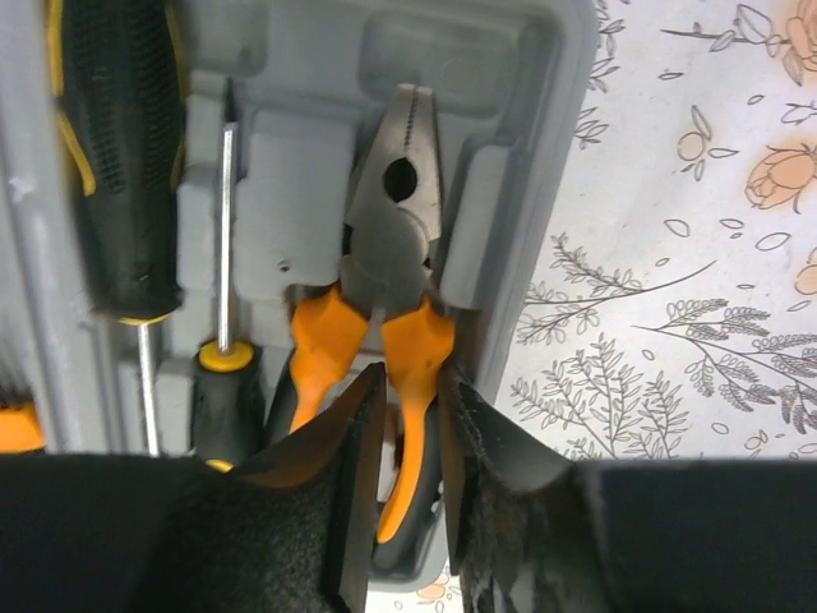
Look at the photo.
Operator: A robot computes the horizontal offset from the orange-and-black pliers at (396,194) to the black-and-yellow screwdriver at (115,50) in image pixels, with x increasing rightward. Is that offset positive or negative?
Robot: negative
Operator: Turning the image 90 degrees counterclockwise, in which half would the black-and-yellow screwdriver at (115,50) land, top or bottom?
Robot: bottom
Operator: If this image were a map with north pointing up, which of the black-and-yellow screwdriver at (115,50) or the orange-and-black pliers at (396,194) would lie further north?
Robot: the black-and-yellow screwdriver
